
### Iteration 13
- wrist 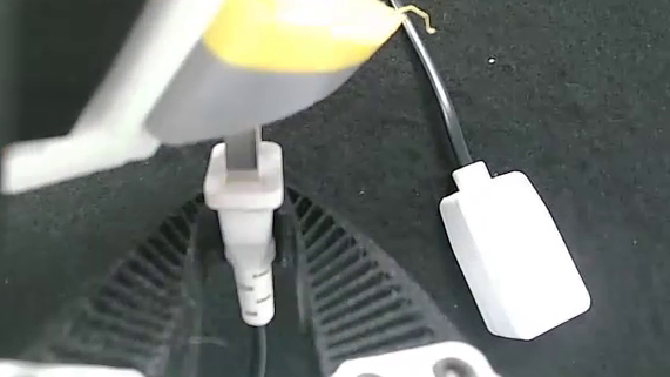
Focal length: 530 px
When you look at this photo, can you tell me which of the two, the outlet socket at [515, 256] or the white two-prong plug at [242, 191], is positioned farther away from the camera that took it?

Depth comparison of the outlet socket at [515, 256] and the white two-prong plug at [242, 191]: the farther is the outlet socket.

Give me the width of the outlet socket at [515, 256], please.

The outlet socket at [515, 256] has a width of 0.033 m.


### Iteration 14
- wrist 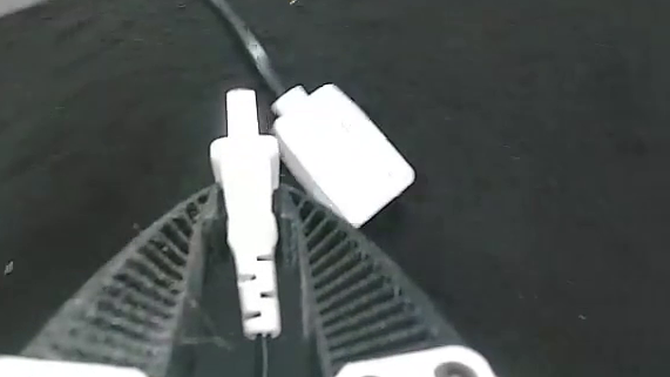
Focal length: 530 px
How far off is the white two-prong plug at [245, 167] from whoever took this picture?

From where the picture was taken, the white two-prong plug at [245, 167] is about 0.121 m away.

